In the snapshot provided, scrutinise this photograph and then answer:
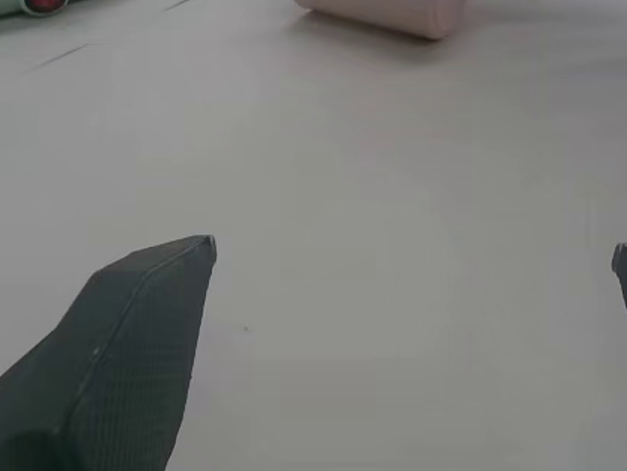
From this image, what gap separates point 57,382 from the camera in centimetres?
6.3

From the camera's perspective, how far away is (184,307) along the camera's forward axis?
0.297 ft

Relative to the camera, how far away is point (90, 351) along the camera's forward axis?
0.214ft

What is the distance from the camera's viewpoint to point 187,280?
0.09 metres

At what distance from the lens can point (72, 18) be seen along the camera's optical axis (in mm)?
380

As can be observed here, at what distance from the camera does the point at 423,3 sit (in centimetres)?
30.9

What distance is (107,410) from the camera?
6.6 cm

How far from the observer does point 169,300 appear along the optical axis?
0.274ft

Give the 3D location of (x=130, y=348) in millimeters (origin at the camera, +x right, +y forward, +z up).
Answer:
(-21, 71, -13)

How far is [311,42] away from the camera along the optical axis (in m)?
0.34

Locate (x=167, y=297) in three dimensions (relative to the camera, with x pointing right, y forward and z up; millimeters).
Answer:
(-20, 83, -8)
